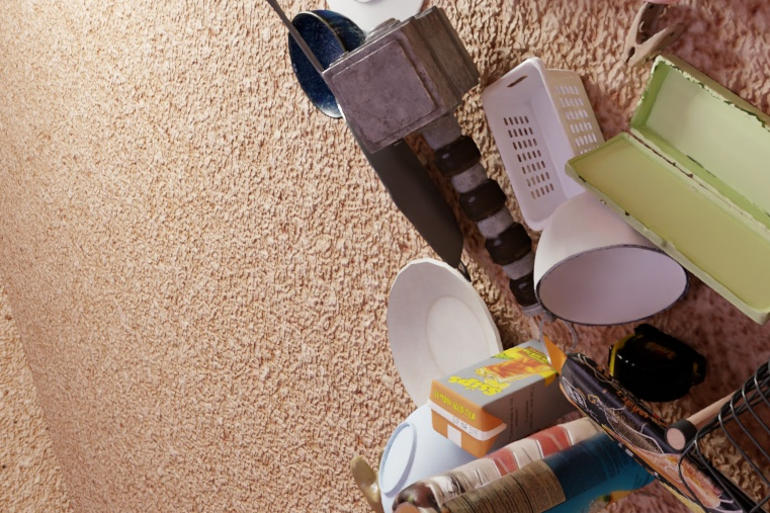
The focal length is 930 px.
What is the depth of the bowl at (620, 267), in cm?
70.7
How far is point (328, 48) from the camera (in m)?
0.930
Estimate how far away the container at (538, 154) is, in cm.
76.5
